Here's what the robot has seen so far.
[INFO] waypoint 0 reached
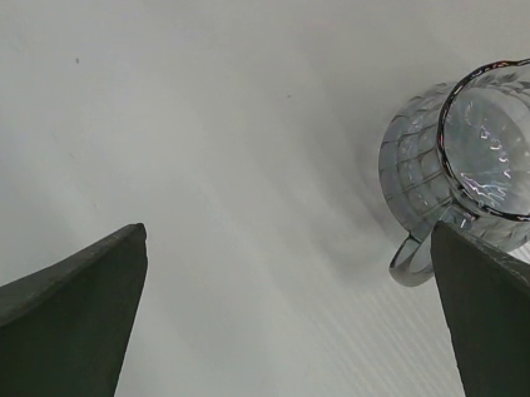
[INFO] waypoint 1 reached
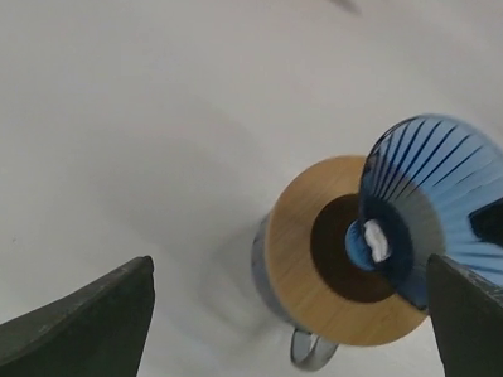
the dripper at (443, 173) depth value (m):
0.26
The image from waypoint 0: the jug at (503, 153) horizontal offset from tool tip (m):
0.14 right
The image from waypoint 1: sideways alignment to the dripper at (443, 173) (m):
0.08 right
